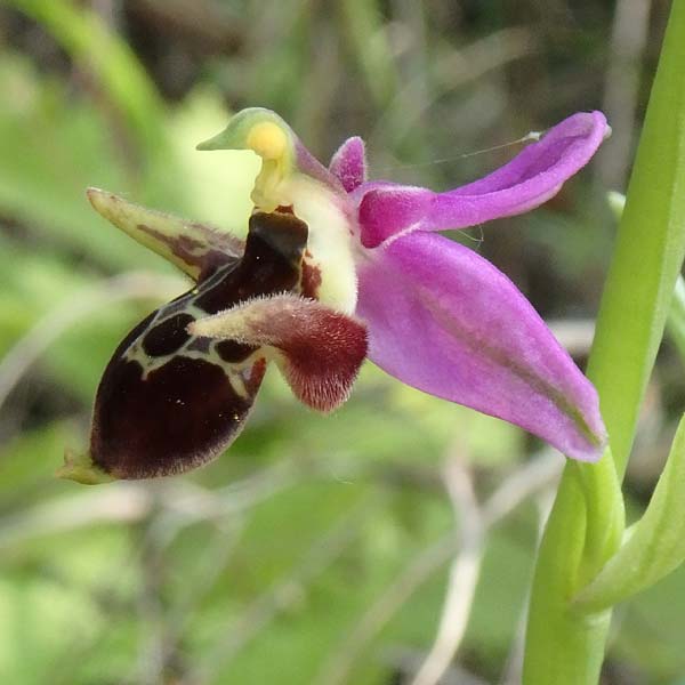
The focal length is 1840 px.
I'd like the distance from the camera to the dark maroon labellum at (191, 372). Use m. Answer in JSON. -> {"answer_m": 0.081}
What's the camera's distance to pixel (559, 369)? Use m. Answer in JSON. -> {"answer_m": 0.078}
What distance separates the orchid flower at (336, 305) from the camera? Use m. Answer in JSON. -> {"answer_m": 0.082}
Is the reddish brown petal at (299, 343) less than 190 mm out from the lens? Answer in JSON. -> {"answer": true}
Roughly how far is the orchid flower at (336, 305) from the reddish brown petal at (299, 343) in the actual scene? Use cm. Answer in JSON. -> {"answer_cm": 0.3}
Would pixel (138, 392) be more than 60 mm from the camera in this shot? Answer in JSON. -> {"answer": true}
